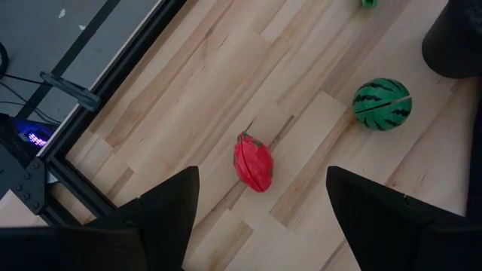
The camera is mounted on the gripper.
Quick one: is the glossy red fruit under 9 cm wide? Write 1 for yes and 0 for no.
=> 1
At what distance from the camera does the glossy red fruit appear (centimetres)? Roughly is fine.
=> Approx. 29 cm
What distance is the striped green ball from the camera at (centimetres)? Roughly is fine.
=> Approx. 27 cm
